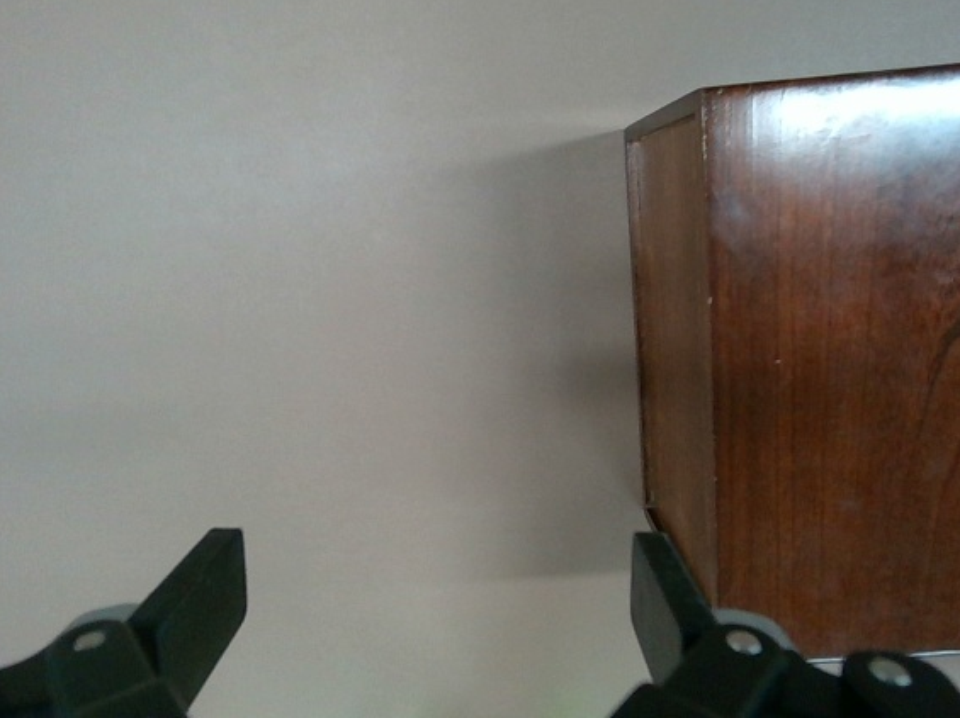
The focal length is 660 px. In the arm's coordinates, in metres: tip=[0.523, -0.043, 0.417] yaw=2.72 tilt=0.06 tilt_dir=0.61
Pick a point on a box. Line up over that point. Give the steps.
Box: at (848, 345)
Spot straight below the gripper: (482, 321)
Error right in the image ~ 0.211 m
Error up in the image ~ 0.015 m (measured in the arm's xy plane; from this camera angle, the point appears below the landing spot)
Image right, in the arm's axes = (cos(yaw), sin(yaw)) = (cos(2.72), sin(2.72)) = (-0.912, 0.409)
Image up, in the arm's axes = (-sin(yaw), cos(yaw)) = (-0.409, -0.912)
Move = error right * image right + error up * image up = 0.211 * (-0.912, 0.409) + 0.015 * (-0.409, -0.912) = (-0.199, 0.073) m
Target = tip + move = (0.523, -0.043) + (-0.199, 0.073) = (0.324, 0.030) m
Distance to move = sqrt((-0.199)**2 + 0.073**2) = 0.212 m
Lined up to begin with (within 0.02 m)? 0.212 >= 0.02, so no
